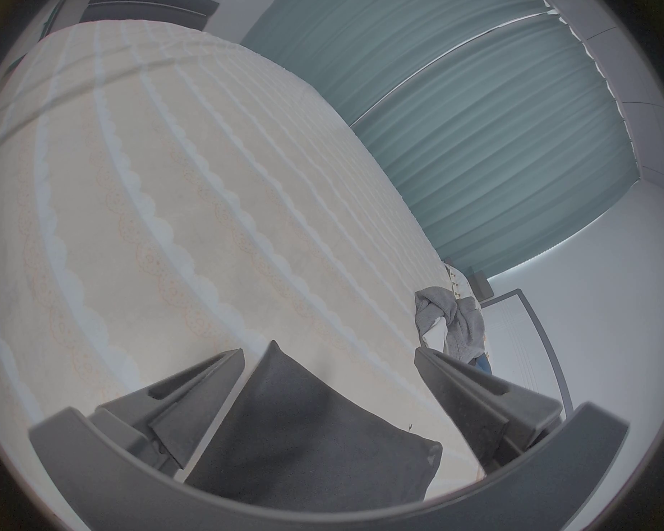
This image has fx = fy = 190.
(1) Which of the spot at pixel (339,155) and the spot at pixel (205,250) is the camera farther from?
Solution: The spot at pixel (339,155)
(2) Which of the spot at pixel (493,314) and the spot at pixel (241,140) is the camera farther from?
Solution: The spot at pixel (493,314)
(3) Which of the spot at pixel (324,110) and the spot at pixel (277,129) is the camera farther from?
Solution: The spot at pixel (324,110)
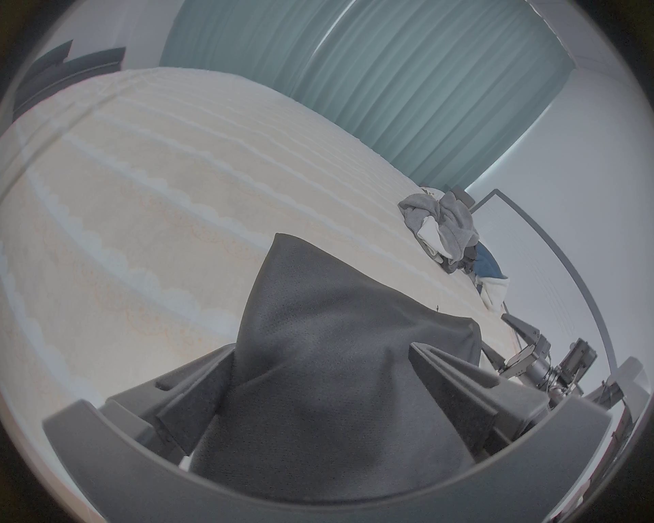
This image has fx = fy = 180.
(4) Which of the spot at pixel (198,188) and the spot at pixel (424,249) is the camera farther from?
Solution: The spot at pixel (424,249)
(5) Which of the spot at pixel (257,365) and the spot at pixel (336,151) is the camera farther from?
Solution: The spot at pixel (336,151)
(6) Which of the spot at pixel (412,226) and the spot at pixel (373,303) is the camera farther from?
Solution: The spot at pixel (412,226)
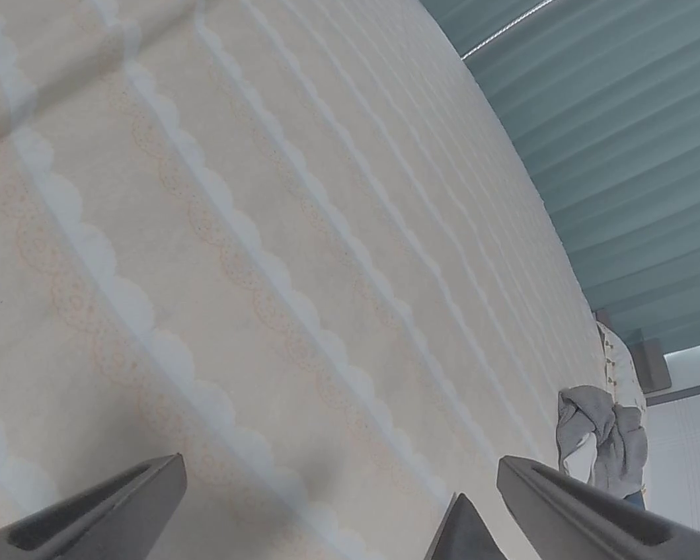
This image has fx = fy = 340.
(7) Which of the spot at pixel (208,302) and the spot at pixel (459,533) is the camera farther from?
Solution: The spot at pixel (459,533)
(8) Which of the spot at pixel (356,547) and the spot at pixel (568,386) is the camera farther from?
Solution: The spot at pixel (568,386)
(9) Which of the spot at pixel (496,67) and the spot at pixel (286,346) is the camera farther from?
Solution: The spot at pixel (496,67)
